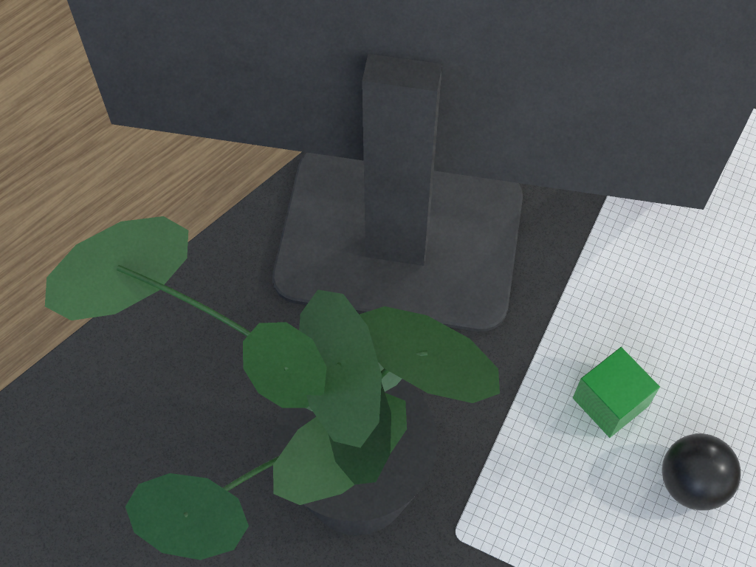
Q: How far is the ball seen at 701,472 from where the picture was taken? Answer in centimeters.
A: 93
Q: How far is the cube seen at 615,392 from where the picture was taken? Answer in centimeters.
A: 97
Q: How far is the monitor seen at 435,109 from where the picture was taken? Answer in centimeters.
A: 85
Q: How far is the surface at 723,356 from where the picture was taken? Answer in centimeters.
A: 104
Q: How far is the surface at 607,400 from where the picture was taken? Answer in centimeters.
A: 97
